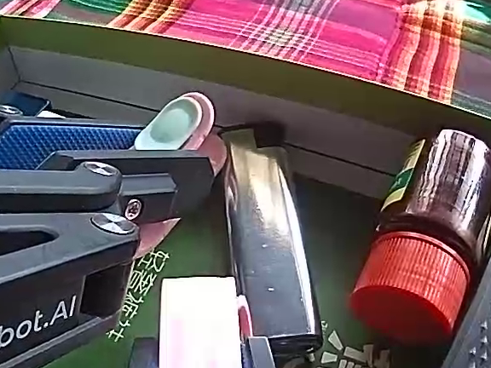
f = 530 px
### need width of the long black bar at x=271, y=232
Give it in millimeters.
20

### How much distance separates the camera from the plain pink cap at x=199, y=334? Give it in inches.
4.5

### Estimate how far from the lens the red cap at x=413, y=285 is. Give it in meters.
0.110

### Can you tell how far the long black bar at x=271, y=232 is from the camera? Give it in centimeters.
14.3

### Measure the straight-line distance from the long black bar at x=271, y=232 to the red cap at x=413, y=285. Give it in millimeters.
45

